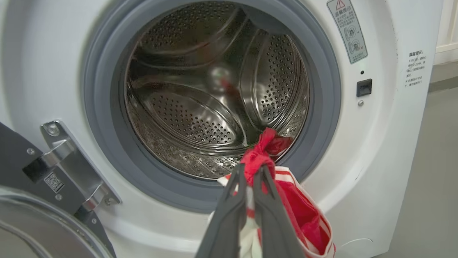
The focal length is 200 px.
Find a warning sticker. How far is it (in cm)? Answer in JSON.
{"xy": [339, 5], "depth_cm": 21.4}
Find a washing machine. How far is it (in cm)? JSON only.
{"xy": [151, 74], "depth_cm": 47.3}
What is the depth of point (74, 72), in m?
0.19
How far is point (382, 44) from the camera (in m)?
0.24
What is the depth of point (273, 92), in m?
0.56
